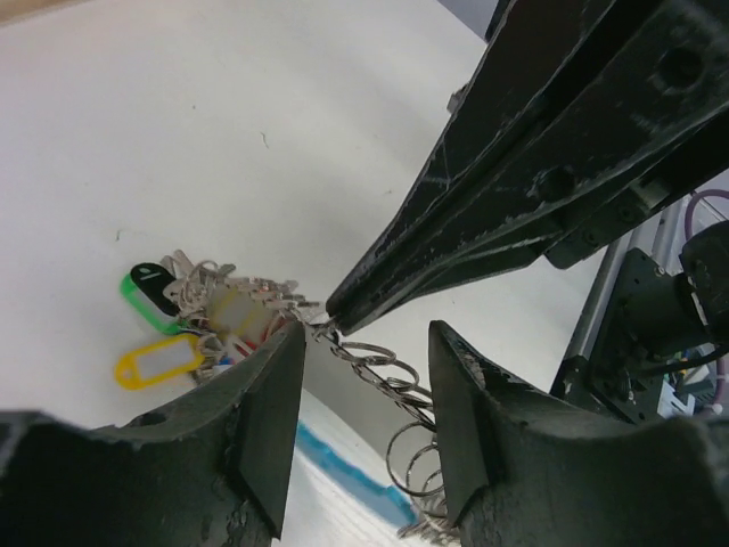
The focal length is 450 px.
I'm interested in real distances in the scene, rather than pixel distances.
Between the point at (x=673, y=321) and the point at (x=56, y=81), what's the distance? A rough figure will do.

It's about 51 cm.

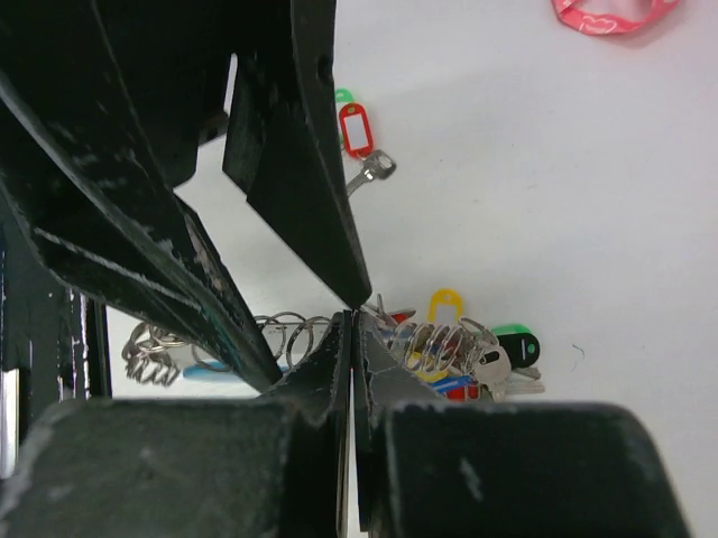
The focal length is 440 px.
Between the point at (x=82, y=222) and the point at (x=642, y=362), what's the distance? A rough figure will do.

It's about 31 cm.

